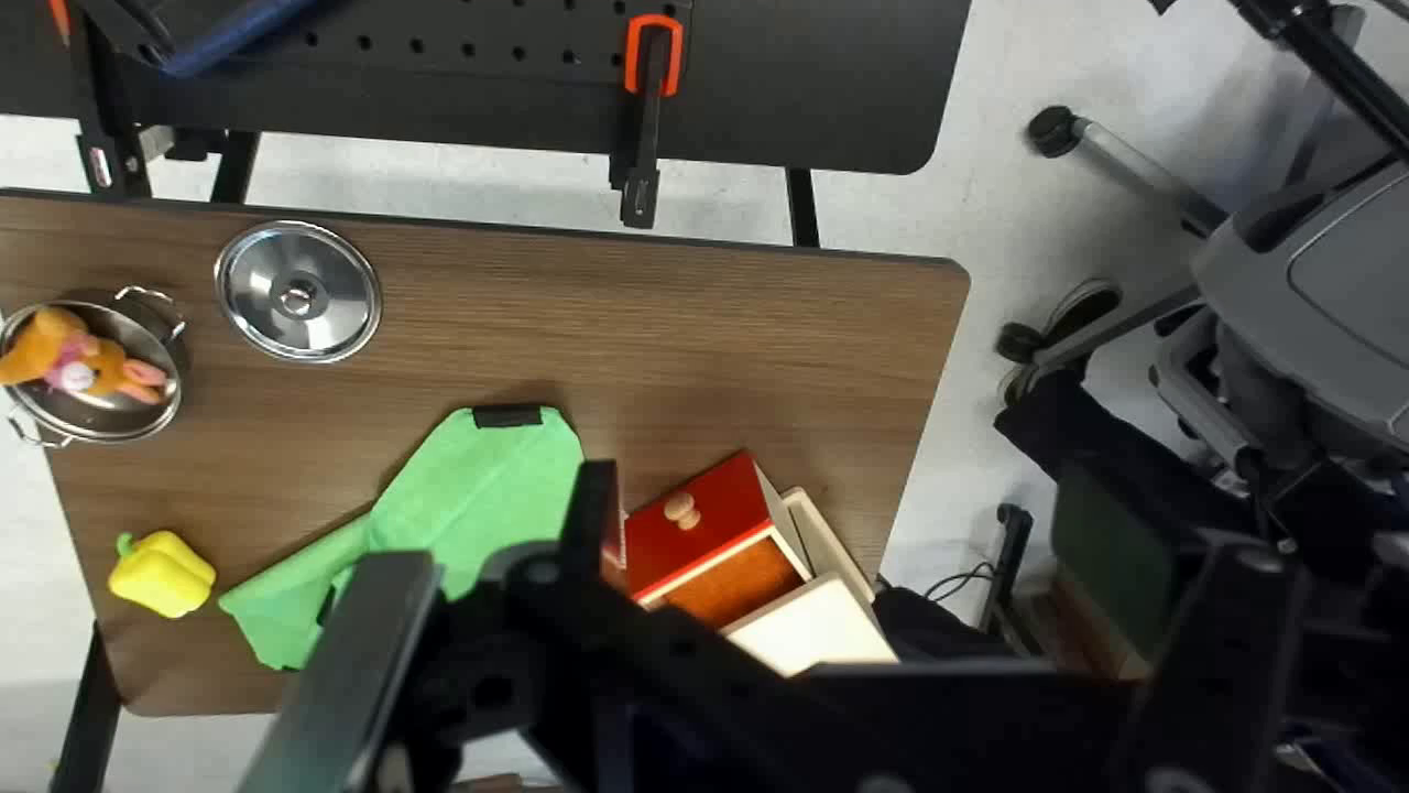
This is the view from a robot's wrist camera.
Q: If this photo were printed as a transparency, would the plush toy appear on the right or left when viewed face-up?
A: Left
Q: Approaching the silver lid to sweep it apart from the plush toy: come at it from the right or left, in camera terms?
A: Left
